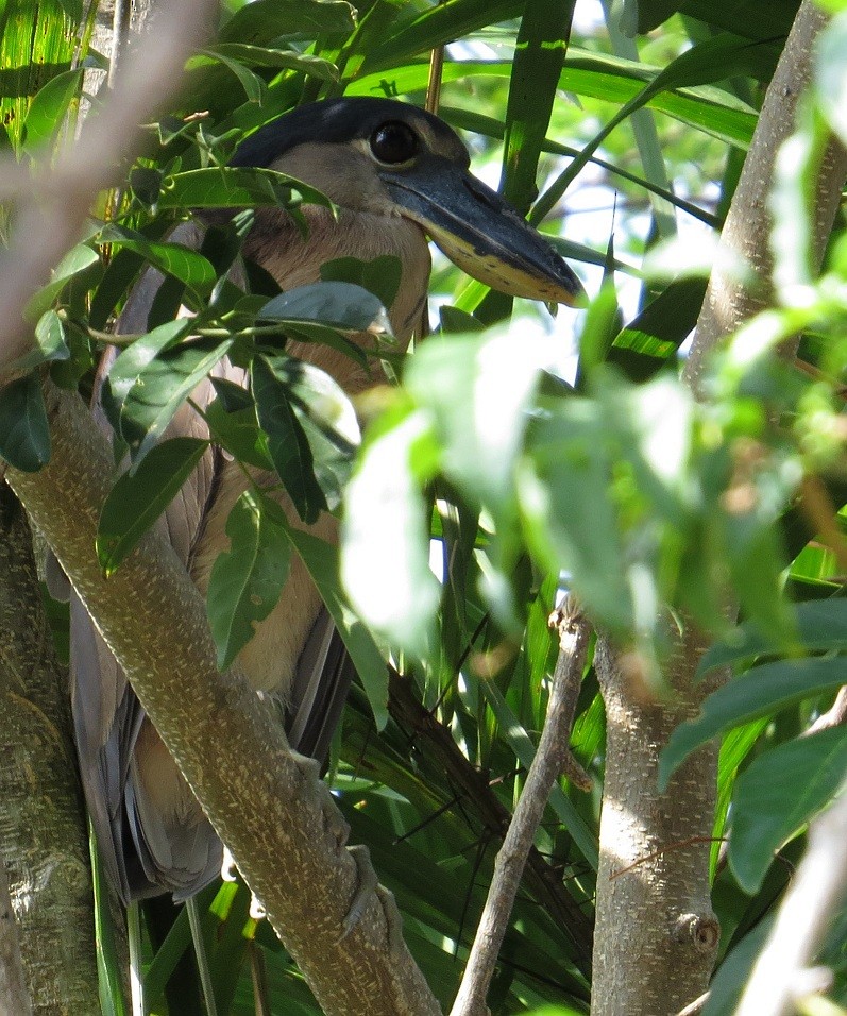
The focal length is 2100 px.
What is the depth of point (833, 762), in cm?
60.4
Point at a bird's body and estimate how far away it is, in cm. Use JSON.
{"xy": [294, 635], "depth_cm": 126.5}
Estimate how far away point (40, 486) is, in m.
0.829
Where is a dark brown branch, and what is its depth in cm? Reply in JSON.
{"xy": [490, 813], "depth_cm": 110.8}
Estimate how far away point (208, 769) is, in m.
0.889
